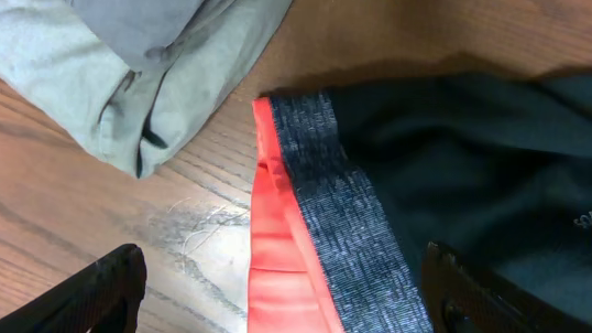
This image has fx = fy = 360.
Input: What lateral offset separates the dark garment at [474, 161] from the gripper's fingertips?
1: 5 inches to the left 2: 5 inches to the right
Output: 2: 5 inches to the right
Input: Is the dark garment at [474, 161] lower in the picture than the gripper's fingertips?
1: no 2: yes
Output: 1: no
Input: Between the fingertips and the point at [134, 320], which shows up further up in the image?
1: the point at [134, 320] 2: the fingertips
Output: 2: the fingertips
